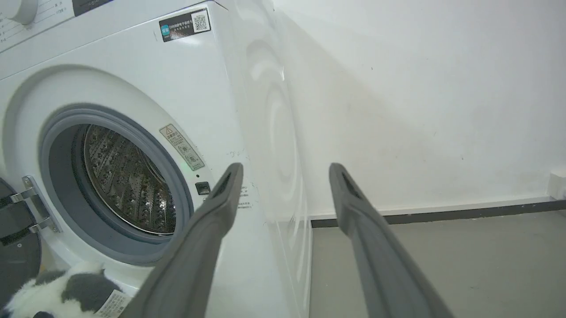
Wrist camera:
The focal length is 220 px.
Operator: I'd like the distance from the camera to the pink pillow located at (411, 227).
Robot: I don't see the pink pillow anywhere in the frame.
